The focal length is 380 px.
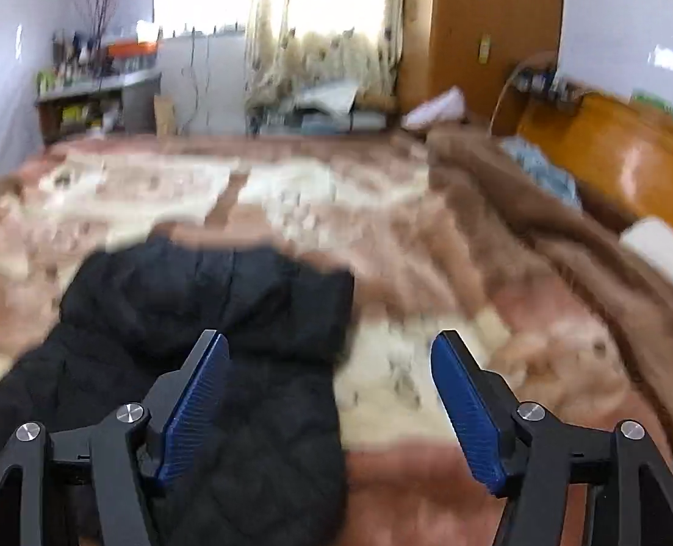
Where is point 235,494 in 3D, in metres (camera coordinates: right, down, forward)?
(-0.102, 0.231, 0.330)

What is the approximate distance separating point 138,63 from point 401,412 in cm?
228.6

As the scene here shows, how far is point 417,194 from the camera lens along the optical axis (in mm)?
960

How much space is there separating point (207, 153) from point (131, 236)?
57.1cm

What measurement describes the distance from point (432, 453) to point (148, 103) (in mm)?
2232

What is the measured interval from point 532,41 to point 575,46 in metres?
0.18

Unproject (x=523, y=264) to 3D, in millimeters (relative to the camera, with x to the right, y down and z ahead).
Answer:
(342, -11, 626)

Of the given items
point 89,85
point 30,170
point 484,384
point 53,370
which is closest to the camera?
point 484,384

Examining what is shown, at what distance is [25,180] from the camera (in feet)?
3.00

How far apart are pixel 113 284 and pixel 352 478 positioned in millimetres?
463

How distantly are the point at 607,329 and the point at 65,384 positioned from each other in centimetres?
78.0

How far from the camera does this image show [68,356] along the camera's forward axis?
45.1cm

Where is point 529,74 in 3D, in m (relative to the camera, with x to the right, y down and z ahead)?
(0.717, -0.709, 1.101)

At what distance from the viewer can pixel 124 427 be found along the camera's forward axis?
0.07m

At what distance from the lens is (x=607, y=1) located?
0.74 meters

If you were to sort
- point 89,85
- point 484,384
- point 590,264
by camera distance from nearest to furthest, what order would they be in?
point 484,384 → point 590,264 → point 89,85

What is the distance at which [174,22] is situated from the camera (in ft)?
5.65

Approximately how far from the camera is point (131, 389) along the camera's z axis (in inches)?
17.24

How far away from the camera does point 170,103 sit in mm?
1984

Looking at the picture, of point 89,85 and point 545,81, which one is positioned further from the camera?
point 89,85

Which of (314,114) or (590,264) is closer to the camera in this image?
(590,264)

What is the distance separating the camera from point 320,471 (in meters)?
0.36

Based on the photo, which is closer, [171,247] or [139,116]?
[171,247]
